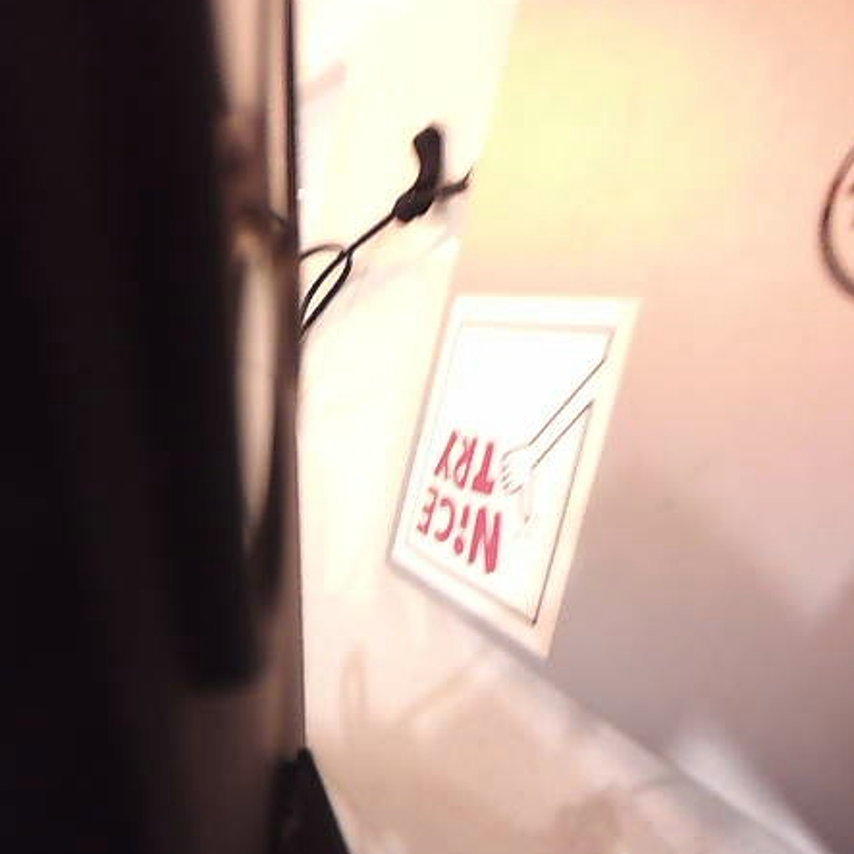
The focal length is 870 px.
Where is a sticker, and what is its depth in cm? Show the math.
Pixel: (527, 365)
Edge pixels: (466, 606), (545, 298)
Size in the image = √((545 − 466)² + (606 − 298)²) = 318 px
Actual size ≈ 9.0 cm
Distance = focal length × actual size ÷ size in the image = 870 × 9.0 ÷ 318 = 24.6 cm
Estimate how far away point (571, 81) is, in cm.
25.4
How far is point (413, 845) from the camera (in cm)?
29.3
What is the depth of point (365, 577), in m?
0.363
